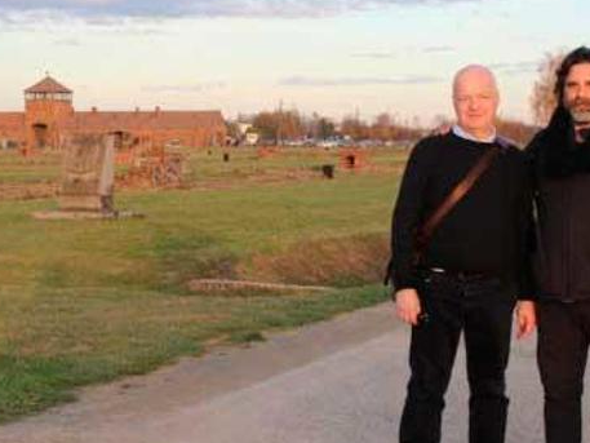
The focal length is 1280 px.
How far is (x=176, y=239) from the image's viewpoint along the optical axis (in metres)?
20.9

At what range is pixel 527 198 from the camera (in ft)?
17.5

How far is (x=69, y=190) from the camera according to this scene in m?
24.5

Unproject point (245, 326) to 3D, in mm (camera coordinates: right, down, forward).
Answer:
(-426, 907, 11083)

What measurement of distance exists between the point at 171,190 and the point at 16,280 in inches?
942

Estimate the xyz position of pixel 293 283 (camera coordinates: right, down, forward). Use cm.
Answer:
(-2, 86, 1784)

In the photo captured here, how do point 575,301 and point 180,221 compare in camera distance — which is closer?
point 575,301

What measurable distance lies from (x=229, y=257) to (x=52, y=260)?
8.70 feet

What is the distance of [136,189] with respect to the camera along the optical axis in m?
40.4

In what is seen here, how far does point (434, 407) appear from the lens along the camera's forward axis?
17.8ft

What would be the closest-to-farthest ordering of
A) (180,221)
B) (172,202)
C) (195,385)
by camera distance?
(195,385) < (180,221) < (172,202)

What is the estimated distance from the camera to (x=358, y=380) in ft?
28.2

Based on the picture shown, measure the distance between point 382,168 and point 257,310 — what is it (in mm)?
50812

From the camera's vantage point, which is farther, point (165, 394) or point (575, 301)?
point (165, 394)

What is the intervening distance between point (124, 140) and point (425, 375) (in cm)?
5642

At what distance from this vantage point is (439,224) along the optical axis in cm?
526

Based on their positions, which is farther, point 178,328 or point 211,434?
point 178,328

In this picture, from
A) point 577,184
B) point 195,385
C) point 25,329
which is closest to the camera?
point 577,184

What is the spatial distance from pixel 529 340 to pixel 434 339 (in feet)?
16.3

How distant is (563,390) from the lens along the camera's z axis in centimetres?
544

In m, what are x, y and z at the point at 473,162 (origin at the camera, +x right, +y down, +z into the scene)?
(0.72, -0.24, 5.25)

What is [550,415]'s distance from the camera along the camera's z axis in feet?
17.9

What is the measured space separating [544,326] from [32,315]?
722 centimetres
